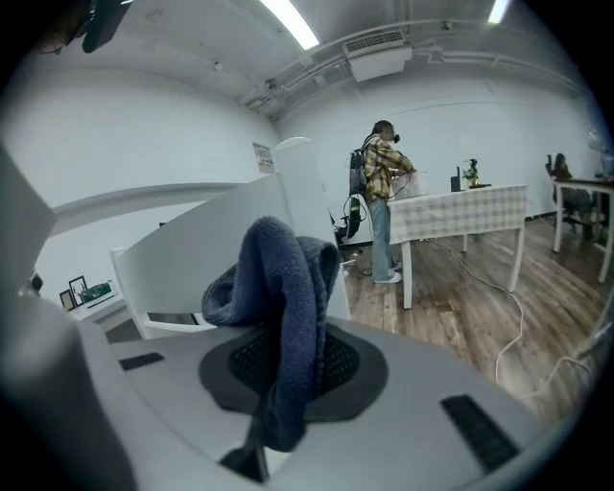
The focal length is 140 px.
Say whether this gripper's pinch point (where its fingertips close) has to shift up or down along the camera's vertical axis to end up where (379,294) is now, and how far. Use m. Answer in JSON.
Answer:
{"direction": "down", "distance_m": 0.362}

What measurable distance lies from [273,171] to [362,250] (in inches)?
77.62

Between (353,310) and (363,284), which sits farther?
(363,284)

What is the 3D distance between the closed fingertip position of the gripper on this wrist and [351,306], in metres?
1.132

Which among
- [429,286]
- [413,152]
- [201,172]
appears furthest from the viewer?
[413,152]

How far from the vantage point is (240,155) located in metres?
1.713

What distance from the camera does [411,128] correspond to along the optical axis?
1517mm

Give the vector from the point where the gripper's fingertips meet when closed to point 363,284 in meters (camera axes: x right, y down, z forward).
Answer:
(0.599, 0.326, 1.212)

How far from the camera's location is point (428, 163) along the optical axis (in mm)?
1561

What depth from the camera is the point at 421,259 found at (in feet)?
4.543

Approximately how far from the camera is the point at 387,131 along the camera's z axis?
3.440ft

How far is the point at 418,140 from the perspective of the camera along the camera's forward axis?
1522mm

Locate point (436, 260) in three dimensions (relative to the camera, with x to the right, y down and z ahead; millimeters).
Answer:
(1472, 164, 1241)

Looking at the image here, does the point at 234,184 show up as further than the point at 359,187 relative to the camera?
Yes

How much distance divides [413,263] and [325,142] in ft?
7.612

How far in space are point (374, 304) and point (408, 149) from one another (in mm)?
2250

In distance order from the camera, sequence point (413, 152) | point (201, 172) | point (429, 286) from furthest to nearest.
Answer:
point (413, 152), point (201, 172), point (429, 286)

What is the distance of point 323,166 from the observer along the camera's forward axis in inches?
92.74

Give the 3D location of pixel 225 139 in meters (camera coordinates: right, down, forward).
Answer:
(-0.985, -1.376, 1.512)

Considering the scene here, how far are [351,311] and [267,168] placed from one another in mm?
2309

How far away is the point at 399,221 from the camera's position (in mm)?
708

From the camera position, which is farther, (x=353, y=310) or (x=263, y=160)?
(x=263, y=160)

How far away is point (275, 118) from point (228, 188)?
201.9 centimetres

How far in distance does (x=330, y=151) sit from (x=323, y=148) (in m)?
0.149

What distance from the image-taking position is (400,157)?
88.8cm

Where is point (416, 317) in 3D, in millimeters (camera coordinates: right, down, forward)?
(743, 470, 736)

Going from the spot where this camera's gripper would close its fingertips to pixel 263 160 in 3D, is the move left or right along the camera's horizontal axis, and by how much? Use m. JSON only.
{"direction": "left", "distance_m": 0.615}
